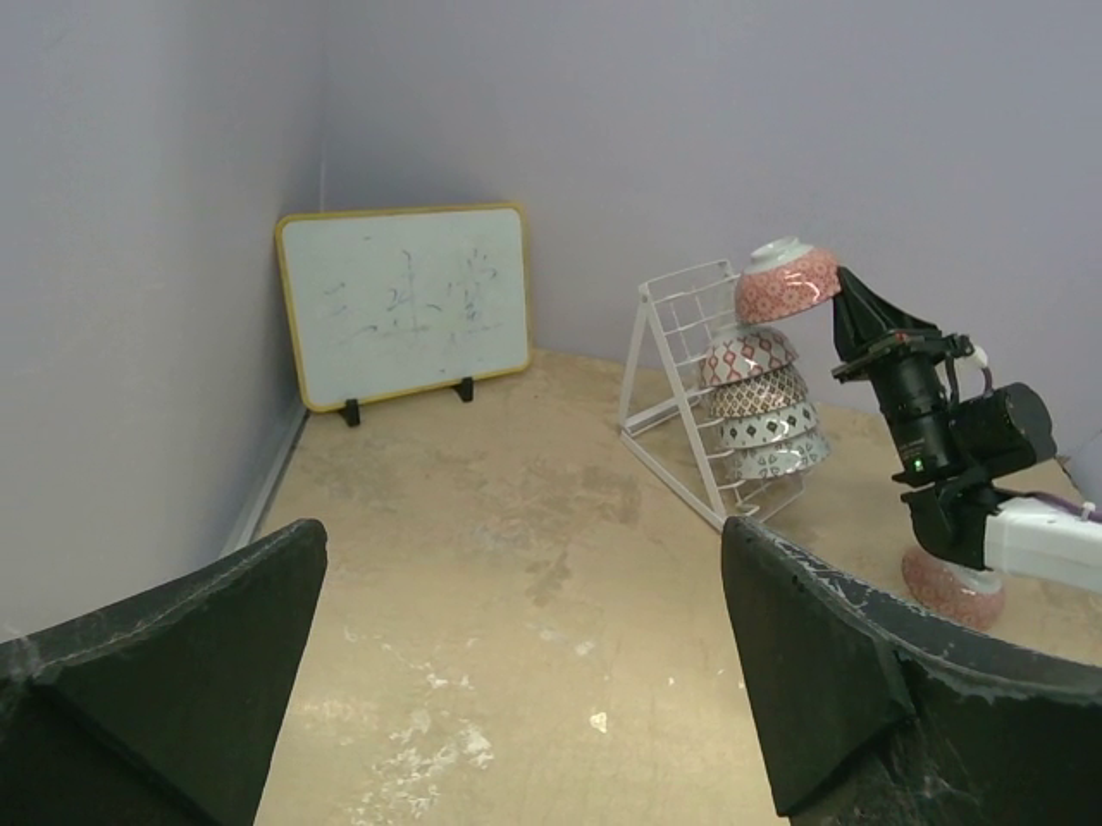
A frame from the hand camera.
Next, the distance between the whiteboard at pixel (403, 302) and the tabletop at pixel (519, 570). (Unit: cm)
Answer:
around 33.3 centimeters
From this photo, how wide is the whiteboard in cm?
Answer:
around 29.3 centimeters
